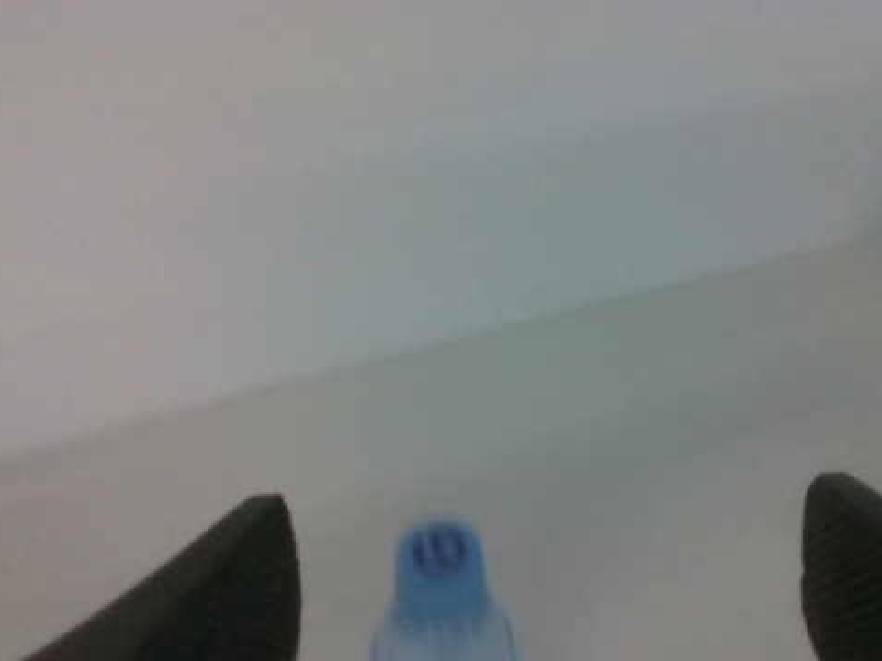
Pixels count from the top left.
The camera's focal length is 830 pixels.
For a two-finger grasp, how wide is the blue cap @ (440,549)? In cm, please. 3.1 cm.
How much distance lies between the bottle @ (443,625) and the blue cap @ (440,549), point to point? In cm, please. 2.6 cm.
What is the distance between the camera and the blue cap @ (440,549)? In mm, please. 306 mm.
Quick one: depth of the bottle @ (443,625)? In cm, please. 29.4 cm.
